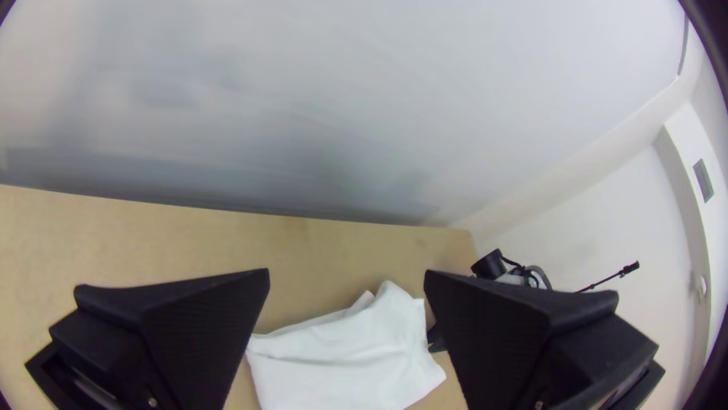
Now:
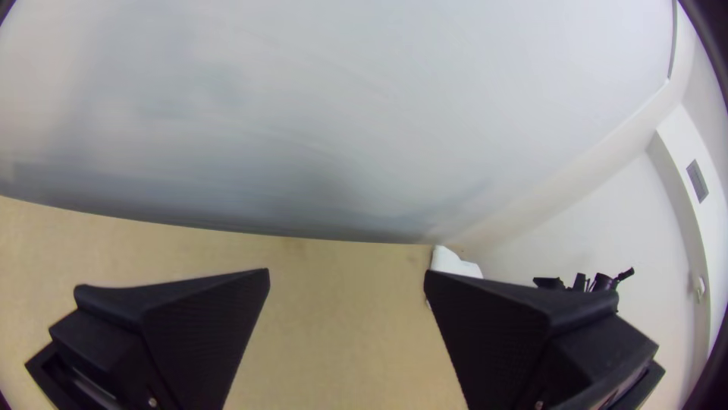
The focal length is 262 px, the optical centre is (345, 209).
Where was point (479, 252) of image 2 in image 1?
[484, 237]
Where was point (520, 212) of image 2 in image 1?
[525, 199]
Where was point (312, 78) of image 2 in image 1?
[319, 46]
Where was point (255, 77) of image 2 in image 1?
[256, 44]
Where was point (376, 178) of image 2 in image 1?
[383, 156]
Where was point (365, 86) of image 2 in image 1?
[375, 57]
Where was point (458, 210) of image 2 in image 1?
[464, 194]
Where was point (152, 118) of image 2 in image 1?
[145, 92]
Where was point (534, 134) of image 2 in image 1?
[545, 118]
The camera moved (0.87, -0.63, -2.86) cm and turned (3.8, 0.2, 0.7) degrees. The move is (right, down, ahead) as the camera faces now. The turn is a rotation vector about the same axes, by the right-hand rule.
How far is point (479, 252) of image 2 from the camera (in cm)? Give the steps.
Same point in image 1: (484, 237)
Lens distortion: too large to triangulate
Estimated depth ≈ 168.2 cm
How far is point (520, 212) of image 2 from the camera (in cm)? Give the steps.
Same point in image 1: (525, 199)
Lens distortion: too large to triangulate
Estimated depth ≈ 111.9 cm
